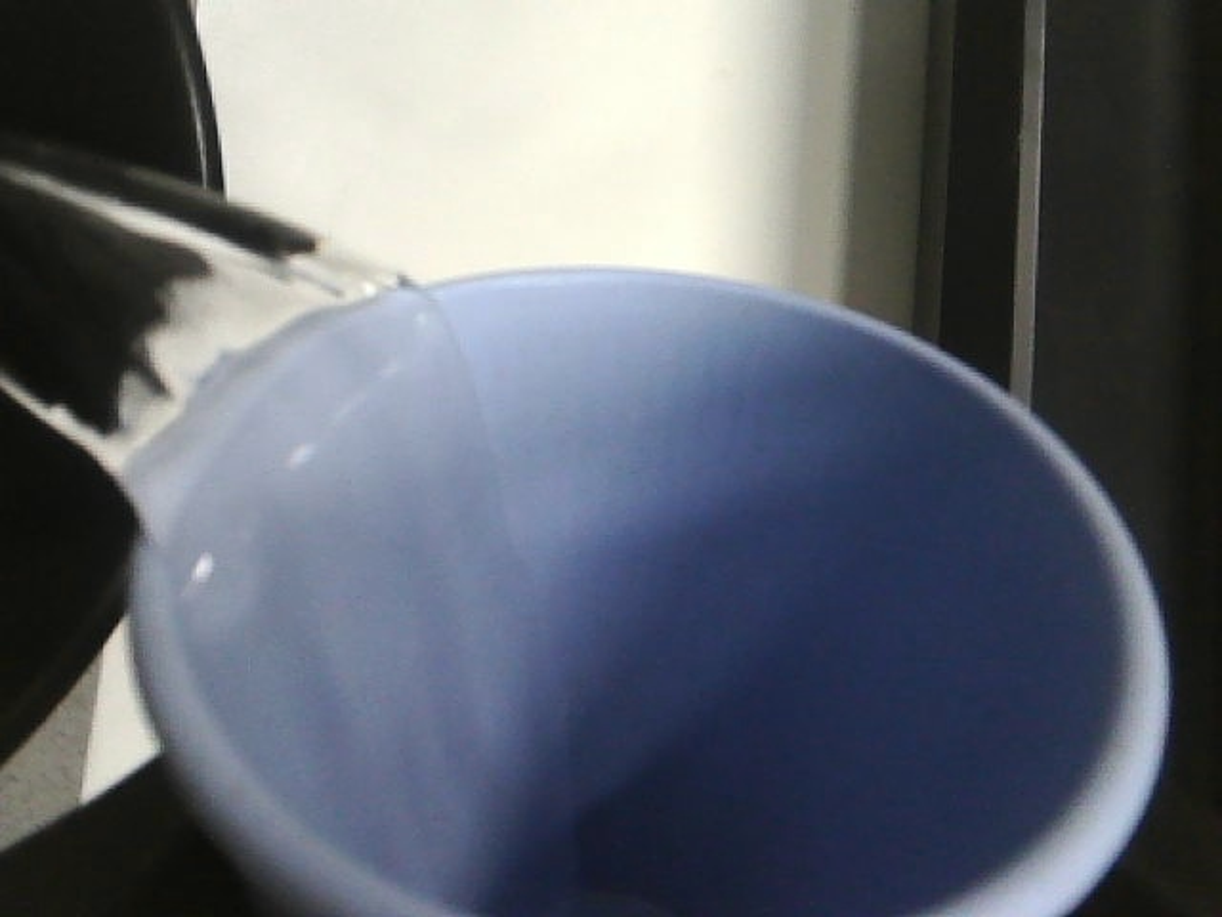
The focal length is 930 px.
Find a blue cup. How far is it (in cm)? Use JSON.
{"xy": [569, 593], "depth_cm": 14.2}
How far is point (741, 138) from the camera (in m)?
0.385
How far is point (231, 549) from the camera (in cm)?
9.4
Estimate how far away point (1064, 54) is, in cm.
31.7
